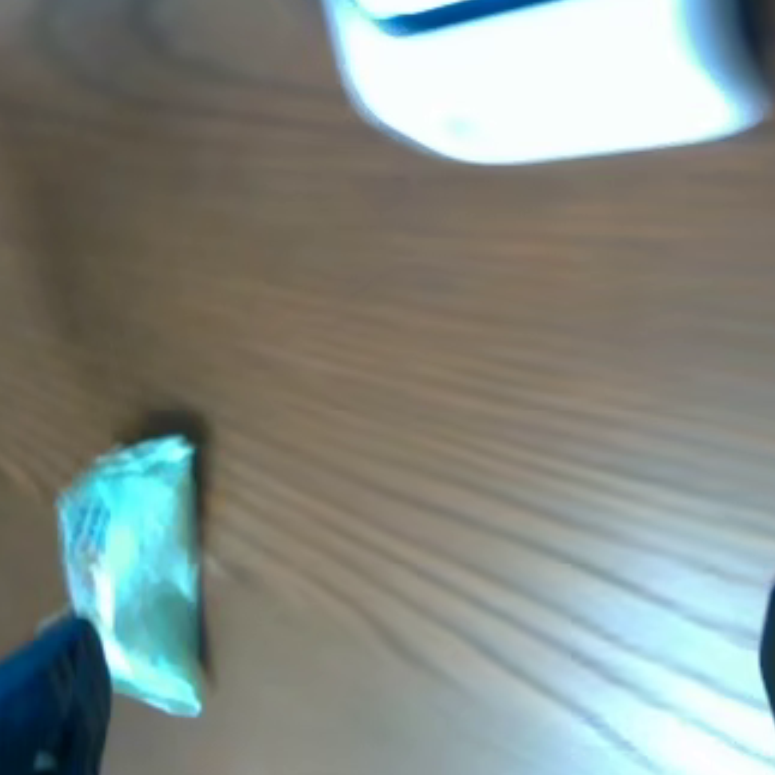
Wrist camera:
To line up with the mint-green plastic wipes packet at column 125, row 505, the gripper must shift left.
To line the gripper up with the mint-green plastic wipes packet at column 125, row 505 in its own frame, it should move 12.6 centimeters left and 12.0 centimeters down.
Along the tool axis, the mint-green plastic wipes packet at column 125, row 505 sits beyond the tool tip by 21.4 centimeters.
